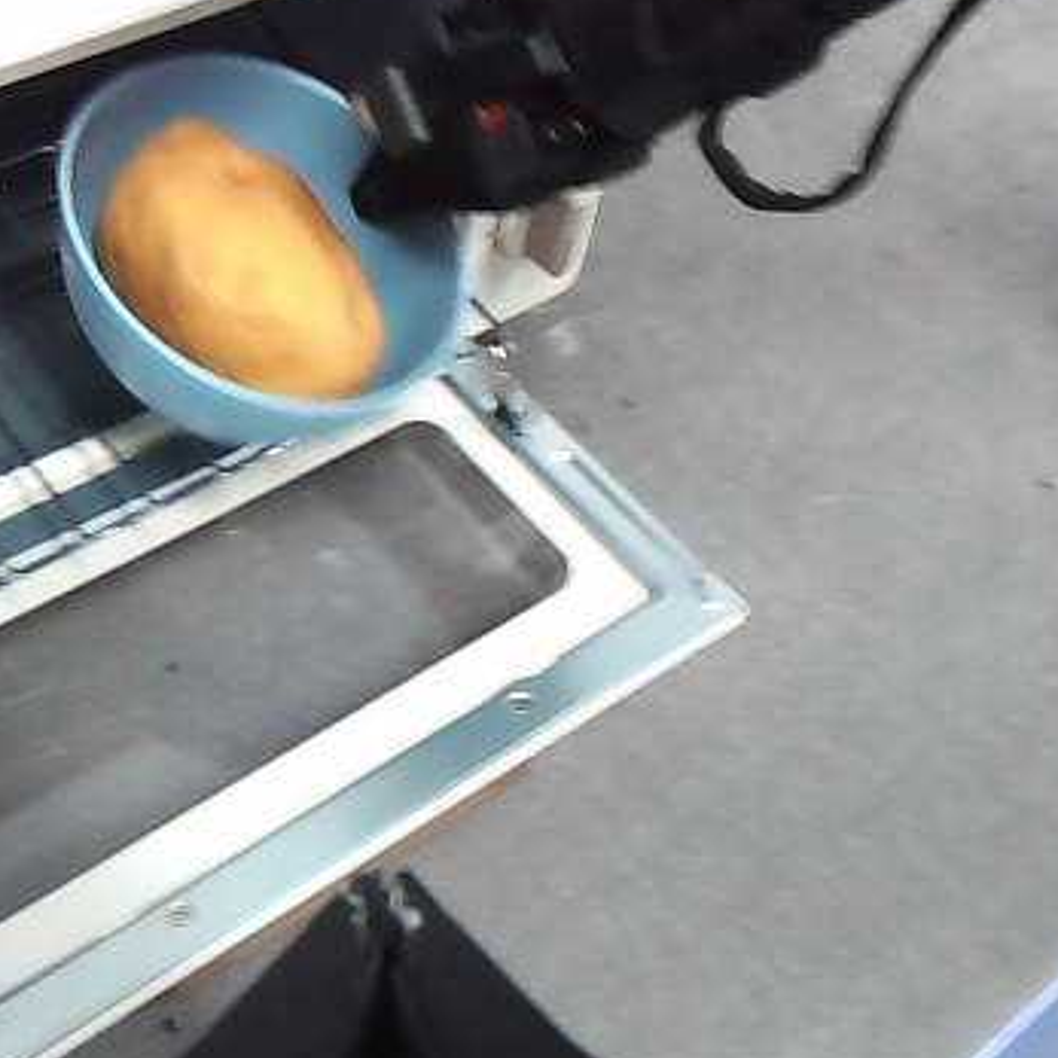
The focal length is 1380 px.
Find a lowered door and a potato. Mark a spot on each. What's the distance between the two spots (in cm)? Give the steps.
Lowered door: pixel (211, 666), depth ~ 46.9 cm
Potato: pixel (236, 257), depth ~ 39.8 cm
Gap across the image ~ 12.0 cm
Depth gap = 46.9 - 39.8 = 7.1 cm
Total distance = sqrt(gap across the image**2 + depth gap**2) = sqrt(12.0**2 + 7.1**2) = 13.9 cm
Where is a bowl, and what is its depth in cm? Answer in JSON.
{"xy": [99, 245], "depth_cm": 41.2}
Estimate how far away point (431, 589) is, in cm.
49.2
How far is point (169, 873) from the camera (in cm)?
38.3
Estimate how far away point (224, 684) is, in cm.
46.5
